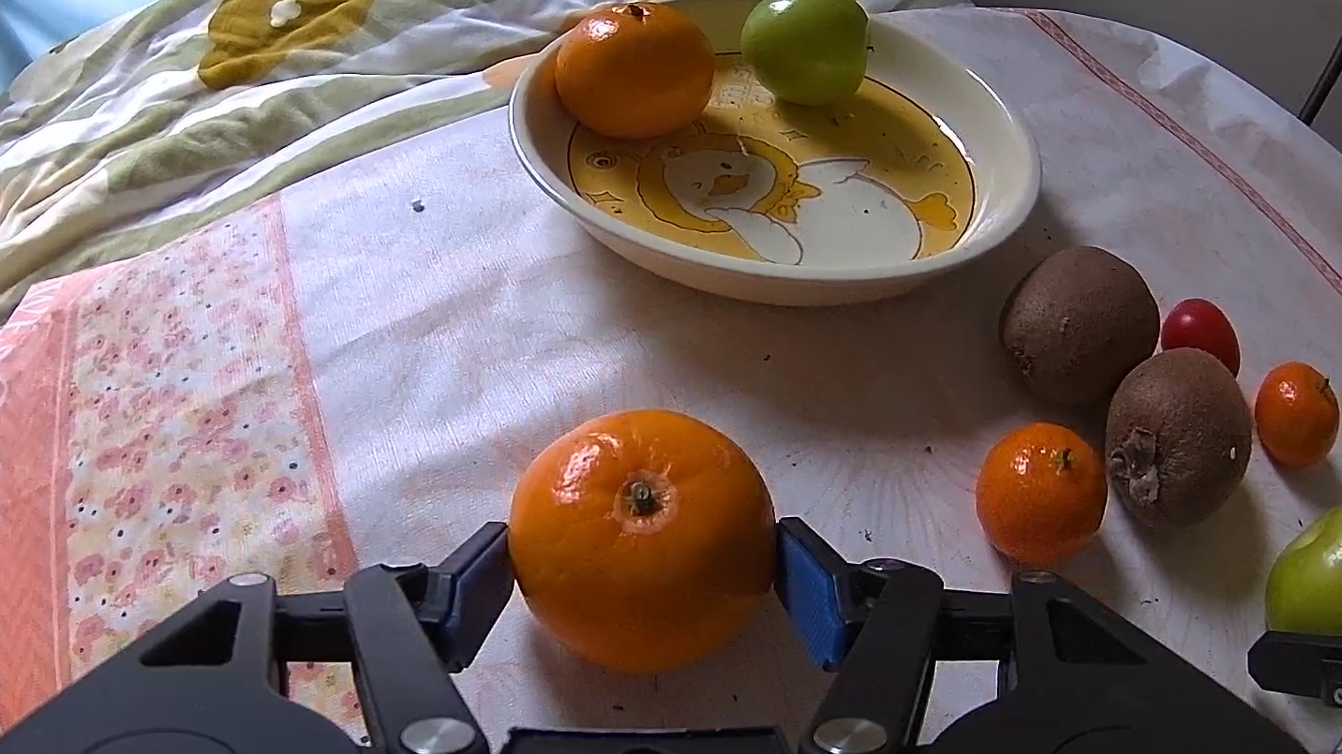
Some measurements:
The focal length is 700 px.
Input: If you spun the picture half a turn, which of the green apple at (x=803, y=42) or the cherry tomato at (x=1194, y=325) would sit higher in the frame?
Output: the cherry tomato
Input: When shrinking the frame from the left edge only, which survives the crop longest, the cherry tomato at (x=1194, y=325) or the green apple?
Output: the cherry tomato
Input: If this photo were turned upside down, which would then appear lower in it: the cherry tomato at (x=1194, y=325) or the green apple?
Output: the green apple
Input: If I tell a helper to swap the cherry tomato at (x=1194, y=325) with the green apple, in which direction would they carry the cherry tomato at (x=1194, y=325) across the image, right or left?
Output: left
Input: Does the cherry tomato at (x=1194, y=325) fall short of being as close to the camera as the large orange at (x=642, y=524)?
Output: yes
